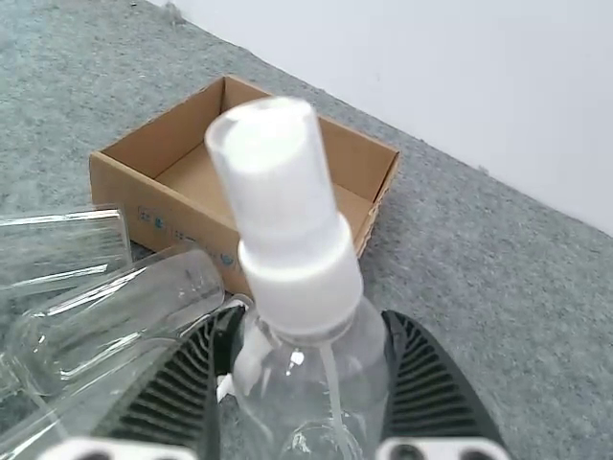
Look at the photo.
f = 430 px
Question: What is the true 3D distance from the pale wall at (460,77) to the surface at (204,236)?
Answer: 31.9 centimeters

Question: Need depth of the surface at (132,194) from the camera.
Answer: 24.7 centimeters

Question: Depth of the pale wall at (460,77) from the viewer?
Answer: 43.1 centimeters

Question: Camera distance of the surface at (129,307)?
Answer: 21.6 centimeters

